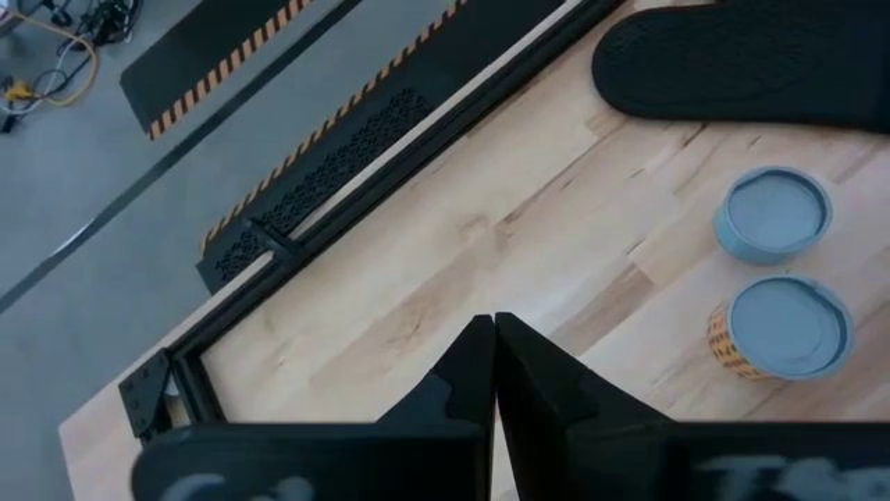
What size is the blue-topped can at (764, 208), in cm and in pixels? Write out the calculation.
Actual size ≈ 6.4 cm
Edge pixels: (737, 180), (805, 249)
Apparent size = √((805 - 737)² + (249 - 180)²) = 97 px
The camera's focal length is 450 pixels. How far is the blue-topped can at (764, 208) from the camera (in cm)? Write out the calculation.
Distance = focal length × actual size / apparent size = 450 × 6.4 / 97 = 29.7 cm
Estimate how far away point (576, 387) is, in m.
0.067
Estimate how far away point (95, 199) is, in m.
1.990
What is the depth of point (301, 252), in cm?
43.8
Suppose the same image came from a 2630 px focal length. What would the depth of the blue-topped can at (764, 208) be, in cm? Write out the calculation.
Distance = focal length × actual size / apparent size = 2630 × 6.4 / 97 = 173.5 cm
